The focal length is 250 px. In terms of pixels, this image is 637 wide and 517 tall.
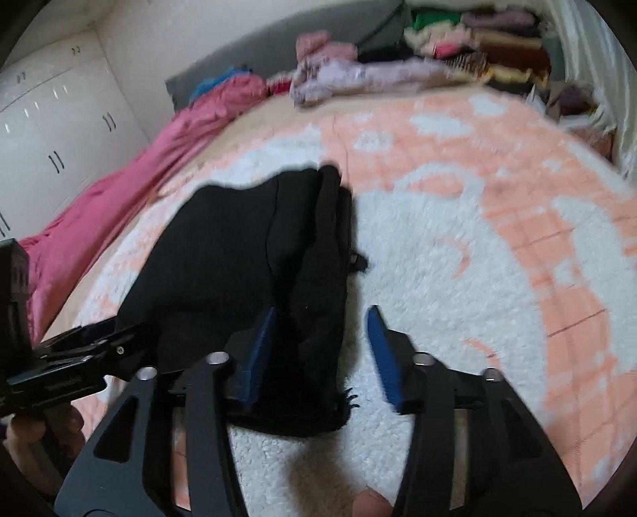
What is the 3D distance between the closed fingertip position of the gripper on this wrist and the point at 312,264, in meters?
0.037

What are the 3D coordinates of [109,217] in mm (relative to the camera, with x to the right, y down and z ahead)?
(-648, -111, 551)

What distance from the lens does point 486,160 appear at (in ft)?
0.746

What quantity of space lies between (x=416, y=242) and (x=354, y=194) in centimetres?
9.9

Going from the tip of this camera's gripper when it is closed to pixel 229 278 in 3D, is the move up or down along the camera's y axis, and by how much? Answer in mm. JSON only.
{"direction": "up", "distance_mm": 21}

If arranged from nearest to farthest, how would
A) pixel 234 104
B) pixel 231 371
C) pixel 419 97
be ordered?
pixel 231 371
pixel 419 97
pixel 234 104

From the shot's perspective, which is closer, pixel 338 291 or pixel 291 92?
pixel 338 291

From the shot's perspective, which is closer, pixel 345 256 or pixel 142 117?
pixel 345 256

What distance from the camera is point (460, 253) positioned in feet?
0.526

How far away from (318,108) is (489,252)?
68.6 centimetres

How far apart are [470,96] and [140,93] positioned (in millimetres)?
3015

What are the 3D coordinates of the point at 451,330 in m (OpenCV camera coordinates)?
(0.078, 0.045, 0.124)

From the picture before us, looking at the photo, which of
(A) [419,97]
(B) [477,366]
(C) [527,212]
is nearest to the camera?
(B) [477,366]

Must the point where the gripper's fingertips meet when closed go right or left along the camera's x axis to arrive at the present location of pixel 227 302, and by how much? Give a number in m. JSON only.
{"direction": "left", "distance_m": 0.053}

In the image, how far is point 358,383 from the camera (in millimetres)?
122

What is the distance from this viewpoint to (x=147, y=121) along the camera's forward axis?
6.561ft

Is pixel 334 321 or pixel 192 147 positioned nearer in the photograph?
pixel 334 321

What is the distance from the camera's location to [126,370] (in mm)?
128

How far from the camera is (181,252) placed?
17.5 centimetres

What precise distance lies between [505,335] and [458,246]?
0.080 meters

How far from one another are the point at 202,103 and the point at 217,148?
2.417ft

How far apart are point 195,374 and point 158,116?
299.4 centimetres

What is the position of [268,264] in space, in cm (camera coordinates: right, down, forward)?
(-3.0, 0.6, 14.5)

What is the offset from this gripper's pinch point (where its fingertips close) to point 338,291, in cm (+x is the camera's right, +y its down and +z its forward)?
(1.0, -1.4, 1.3)

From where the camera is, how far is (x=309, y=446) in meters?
0.104

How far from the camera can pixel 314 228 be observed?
6.71 inches

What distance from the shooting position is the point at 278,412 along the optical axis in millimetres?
108
